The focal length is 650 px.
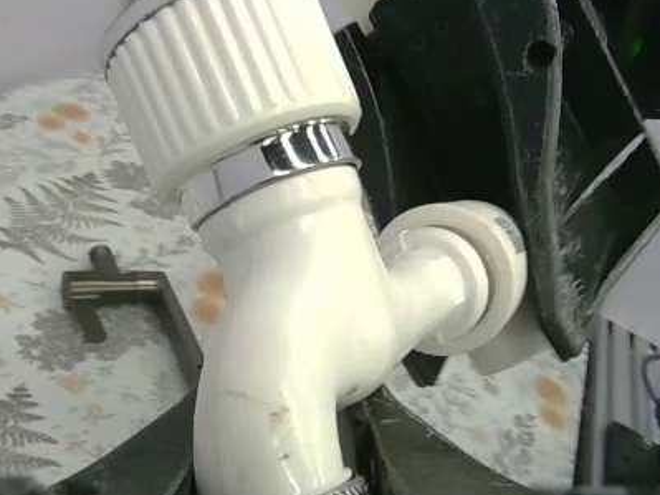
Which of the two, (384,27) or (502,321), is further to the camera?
(384,27)

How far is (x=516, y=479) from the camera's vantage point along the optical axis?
0.546 m

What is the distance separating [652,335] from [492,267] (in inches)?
30.37

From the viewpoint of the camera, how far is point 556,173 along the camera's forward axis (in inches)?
6.92

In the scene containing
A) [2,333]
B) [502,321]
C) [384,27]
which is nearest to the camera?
[502,321]

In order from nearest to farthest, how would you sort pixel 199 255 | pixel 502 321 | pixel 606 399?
pixel 502 321
pixel 199 255
pixel 606 399

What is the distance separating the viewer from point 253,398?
8.9 centimetres

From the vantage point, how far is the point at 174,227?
639 millimetres

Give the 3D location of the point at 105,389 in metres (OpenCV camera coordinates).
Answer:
(-0.163, 0.103, 0.456)

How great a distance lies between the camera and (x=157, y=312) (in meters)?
0.531

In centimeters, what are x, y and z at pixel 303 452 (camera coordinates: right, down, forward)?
(-0.4, 2.8, 8.8)

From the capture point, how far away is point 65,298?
1.620 feet

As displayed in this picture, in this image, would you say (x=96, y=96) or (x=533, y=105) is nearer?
(x=533, y=105)

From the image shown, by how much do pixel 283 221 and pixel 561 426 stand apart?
1.989 ft

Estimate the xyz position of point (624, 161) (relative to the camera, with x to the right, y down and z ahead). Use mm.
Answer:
(89, -26, 201)

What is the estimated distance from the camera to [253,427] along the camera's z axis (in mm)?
88

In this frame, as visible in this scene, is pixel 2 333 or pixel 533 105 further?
pixel 2 333

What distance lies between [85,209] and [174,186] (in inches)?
21.43

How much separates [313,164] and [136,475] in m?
0.051

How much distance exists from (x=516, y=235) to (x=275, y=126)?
0.283 ft

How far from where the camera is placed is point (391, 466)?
0.089 metres

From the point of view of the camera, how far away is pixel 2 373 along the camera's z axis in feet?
1.420

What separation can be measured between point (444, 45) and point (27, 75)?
0.684m
